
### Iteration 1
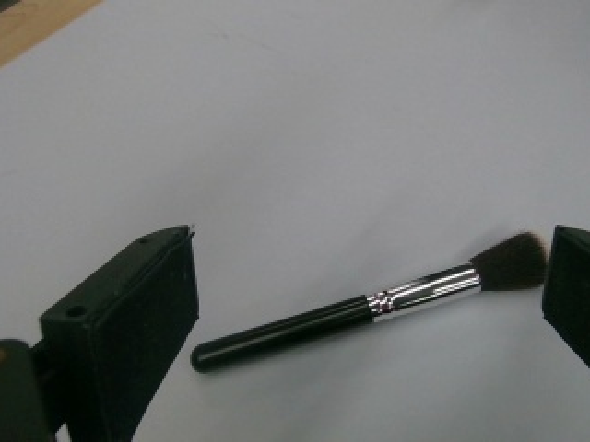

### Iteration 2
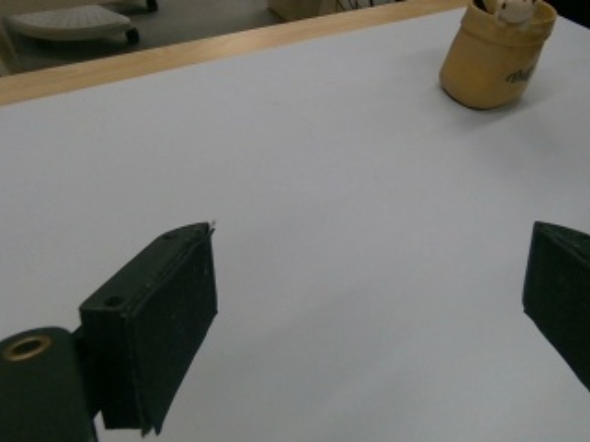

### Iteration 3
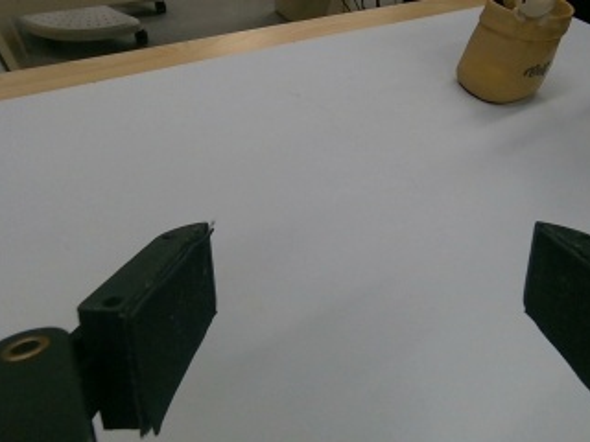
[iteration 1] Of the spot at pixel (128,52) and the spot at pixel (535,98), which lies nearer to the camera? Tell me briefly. The closer one is the spot at pixel (535,98).
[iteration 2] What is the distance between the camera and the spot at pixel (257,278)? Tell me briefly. It's about 231 mm away.
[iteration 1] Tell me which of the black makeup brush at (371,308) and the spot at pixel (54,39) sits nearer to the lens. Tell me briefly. The black makeup brush at (371,308) is the nearer one.
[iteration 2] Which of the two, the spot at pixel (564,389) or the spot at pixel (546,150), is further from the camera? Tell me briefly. The spot at pixel (546,150), by depth.
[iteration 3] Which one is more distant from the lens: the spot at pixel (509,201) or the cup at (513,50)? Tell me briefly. The cup at (513,50), by depth.
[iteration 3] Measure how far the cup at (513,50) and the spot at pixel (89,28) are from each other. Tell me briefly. Approximately 1676 mm.
